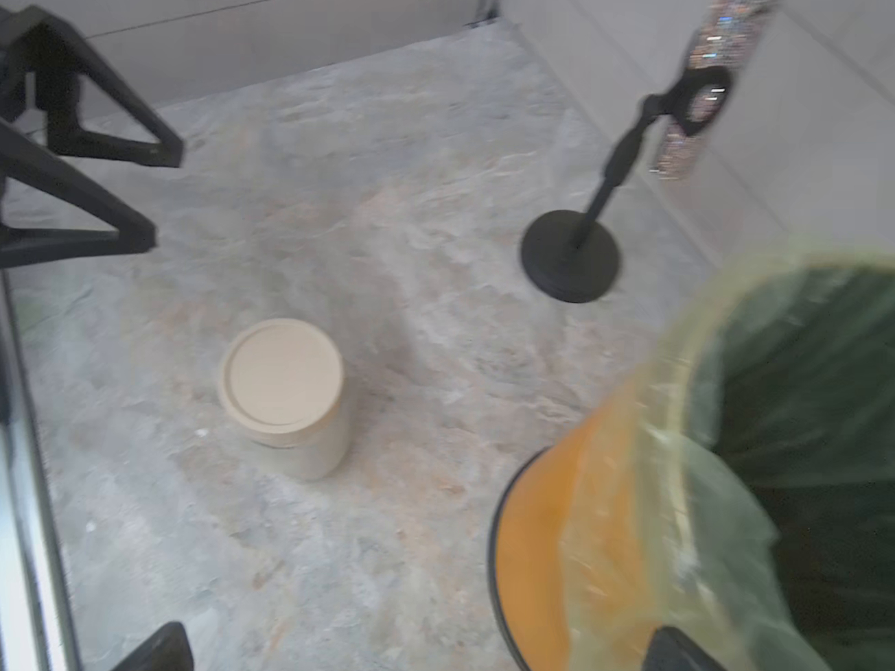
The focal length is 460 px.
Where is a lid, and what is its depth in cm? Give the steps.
Location: (283, 370)
Edges: (234, 419), (329, 338)
Apparent size = √((329 - 234)² + (419 - 338)²) = 125 px
Physical size ≈ 7.9 cm
Distance from the camera = focal length · physical size / apparent size = 460 · 7.9 / 125 = 29.1 cm
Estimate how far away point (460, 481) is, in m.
0.434
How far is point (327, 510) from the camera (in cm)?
41.5
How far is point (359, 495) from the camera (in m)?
0.422
